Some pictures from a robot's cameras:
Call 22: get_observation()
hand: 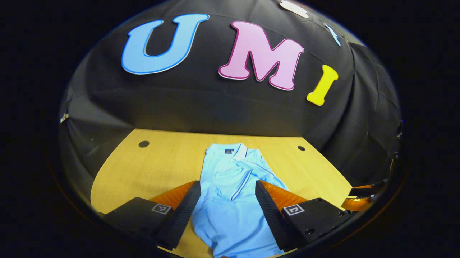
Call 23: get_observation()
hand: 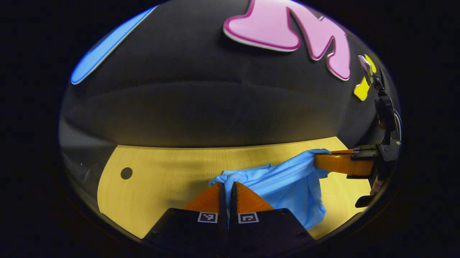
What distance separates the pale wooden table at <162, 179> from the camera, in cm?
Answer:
24.4
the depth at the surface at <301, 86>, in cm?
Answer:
17.0
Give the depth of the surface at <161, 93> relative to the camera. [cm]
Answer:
14.6
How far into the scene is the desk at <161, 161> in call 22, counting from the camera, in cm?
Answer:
34.9
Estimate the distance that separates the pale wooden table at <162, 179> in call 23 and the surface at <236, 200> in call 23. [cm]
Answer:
25.6
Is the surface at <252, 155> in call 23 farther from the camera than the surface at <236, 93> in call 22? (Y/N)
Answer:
N.
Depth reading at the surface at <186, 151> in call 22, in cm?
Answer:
43.0
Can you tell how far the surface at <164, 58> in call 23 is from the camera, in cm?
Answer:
10.0
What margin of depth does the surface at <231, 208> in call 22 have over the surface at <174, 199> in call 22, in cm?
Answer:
15.5
